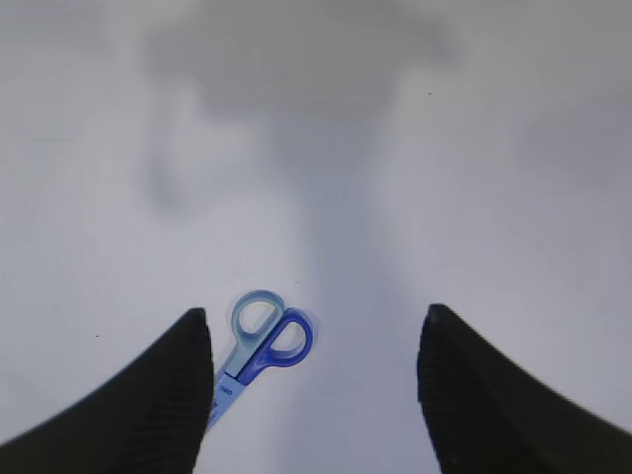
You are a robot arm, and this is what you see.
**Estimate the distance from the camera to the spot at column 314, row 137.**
286 mm

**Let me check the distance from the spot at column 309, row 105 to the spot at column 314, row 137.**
19 mm

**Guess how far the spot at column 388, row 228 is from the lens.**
300 mm

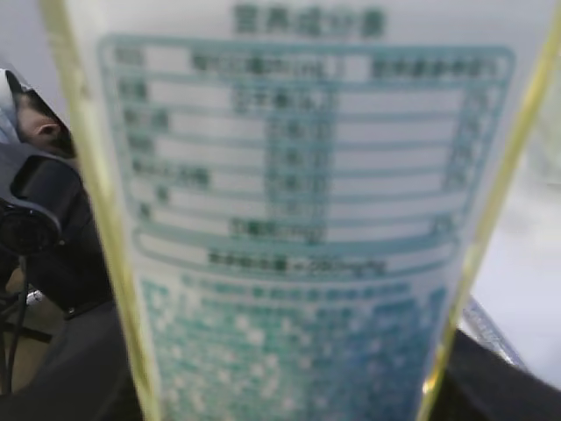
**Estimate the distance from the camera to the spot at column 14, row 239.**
424 mm

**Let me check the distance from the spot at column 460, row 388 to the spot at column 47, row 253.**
479 mm

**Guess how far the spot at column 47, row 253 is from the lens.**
458 mm

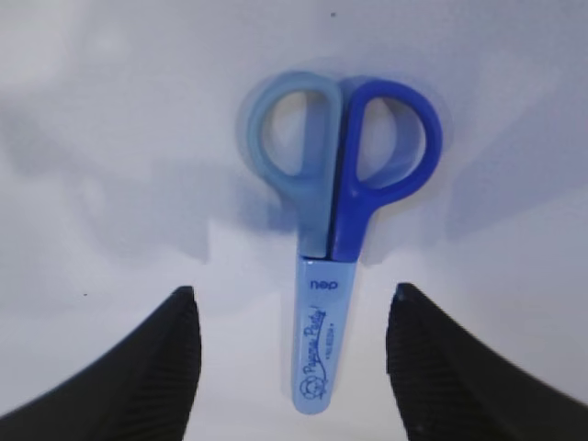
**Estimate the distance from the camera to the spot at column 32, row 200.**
143 mm

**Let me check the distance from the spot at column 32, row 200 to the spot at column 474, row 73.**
136 mm

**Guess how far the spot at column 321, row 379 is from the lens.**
160 mm

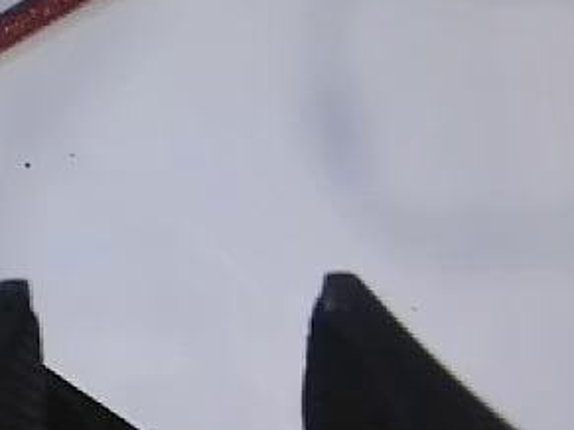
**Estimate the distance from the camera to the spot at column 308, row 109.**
370 mm

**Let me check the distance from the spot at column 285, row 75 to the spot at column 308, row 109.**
16 mm

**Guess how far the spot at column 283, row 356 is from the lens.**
385 mm

